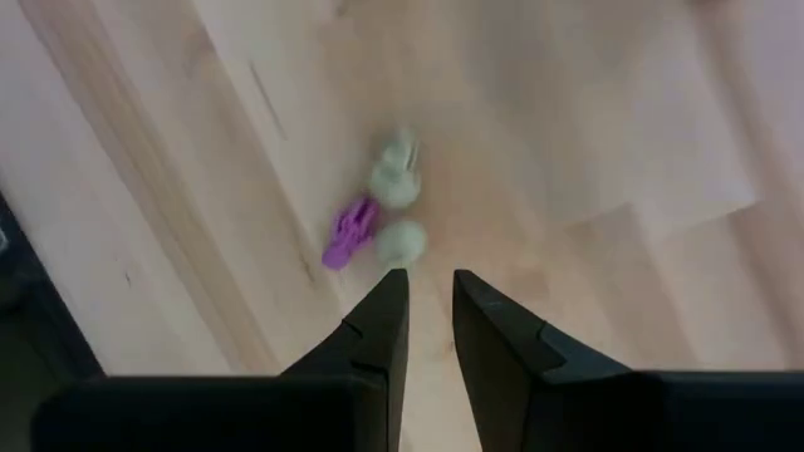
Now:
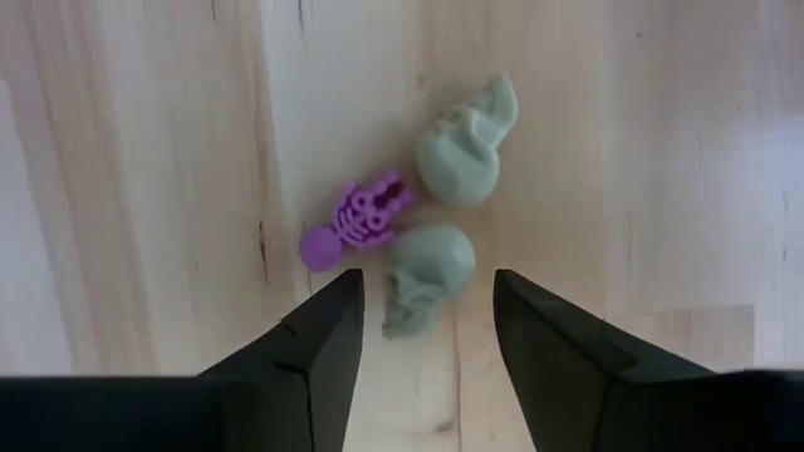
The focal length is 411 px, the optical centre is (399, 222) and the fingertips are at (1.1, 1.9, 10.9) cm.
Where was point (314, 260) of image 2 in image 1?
[334, 264]
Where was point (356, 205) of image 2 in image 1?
[345, 225]
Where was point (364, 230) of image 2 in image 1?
[355, 239]
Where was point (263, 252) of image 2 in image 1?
[307, 271]
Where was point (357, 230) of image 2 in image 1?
[351, 240]
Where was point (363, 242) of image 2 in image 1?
[357, 246]
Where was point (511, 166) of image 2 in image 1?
[429, 175]
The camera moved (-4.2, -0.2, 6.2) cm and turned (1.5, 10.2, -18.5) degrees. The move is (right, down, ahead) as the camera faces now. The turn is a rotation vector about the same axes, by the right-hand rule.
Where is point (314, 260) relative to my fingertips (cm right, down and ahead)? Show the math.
Same point in image 1: (334, 264)
Lens distortion: small
Corrected for the turn = (334, 264) rotated by (-1.5, -10.2, 18.5) degrees = (245, 241)
Disparity in x = 245 - 314 = -69 px
Pixels from centre = 245 - 399 = -154 px
Depth = (focal length * move right - pixels from centre * move ahead) / disparity = (411 * (-4.2) - (-154) * 6.2) / (-69) = (-1726.2 - (-954.8)) / (-69) = -771.4 / (-69) = 11.2 cm
Right of the camera = (x - centre x) * depth / focal length = (314 - 399) * 11.2 / 411 = -2.3 cm
Down from the camera = (y - centre y) * depth / focal length = (260 - 222) * 11.2 / 411 = 1.0 cm
Offset = (right, down, depth) - fingertips = (-2.3, 1.0, 11.2) - (1.1, 1.9, 10.9) = (-3.4, -0.9, 0.3) cm
Between the fingers? maybe
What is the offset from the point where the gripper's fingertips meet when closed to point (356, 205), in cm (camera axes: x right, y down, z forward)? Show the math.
Same point in image 1: (345, 225)
Lens distortion: small
Corrected for the turn = (345, 225) rotated by (-1.5, -10.2, 18.5) degrees = (269, 206)
Disparity in x = 269 - 356 = -87 px
Pixels from centre = 269 - 399 = -130 px
Depth = (focal length * move right - pixels from centre * move ahead) / disparity = (411 * (-4.2) - (-130) * 6.2) / (-87) = (-1726.2 - (-806)) / (-87) = -920.2 / (-87) = 10.6 cm
Right of the camera = (x - centre x) * depth / focal length = (356 - 399) * 10.6 / 411 = -1.1 cm
Down from the camera = (y - centre y) * depth / focal length = (205 - 222) * 10.6 / 411 = -0.4 cm
Offset = (right, down, depth) - fingertips = (-1.1, -0.4, 10.6) - (1.1, 1.9, 10.9) = (-2.2, -2.3, -0.3) cm
Between the fingers? no
